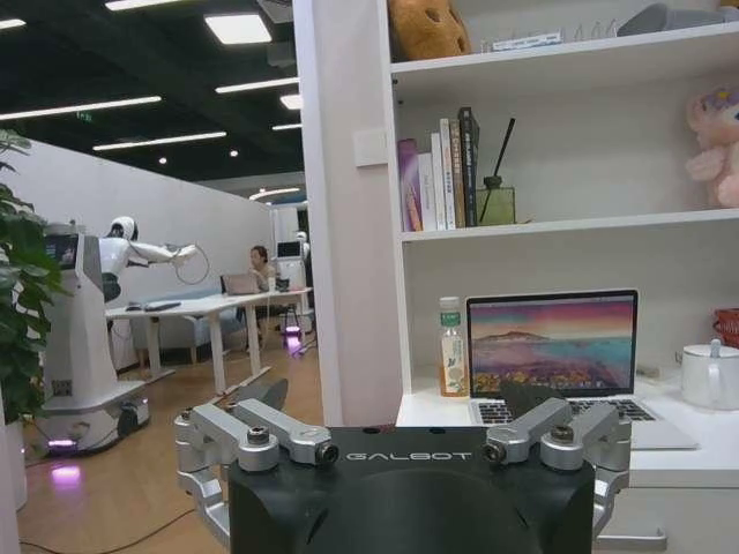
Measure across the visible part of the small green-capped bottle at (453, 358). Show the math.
Physical span ≈ 20.3 cm
Opposite edges: (452, 296), (455, 396)
Span in the image = sqrt((455 - 452)^2 + (396 - 296)^2) = 100 px
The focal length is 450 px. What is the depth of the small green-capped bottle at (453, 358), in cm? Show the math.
Distance from the camera = focal length * physical span / span in the image = 450 * 20.3 / 100 = 91.3 cm
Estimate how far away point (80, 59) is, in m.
5.384
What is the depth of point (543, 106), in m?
1.108
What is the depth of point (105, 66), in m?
5.679
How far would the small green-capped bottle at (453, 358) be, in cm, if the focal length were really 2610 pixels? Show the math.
Distance from the camera = focal length * physical span / span in the image = 2610 * 20.3 / 100 = 529.8 cm
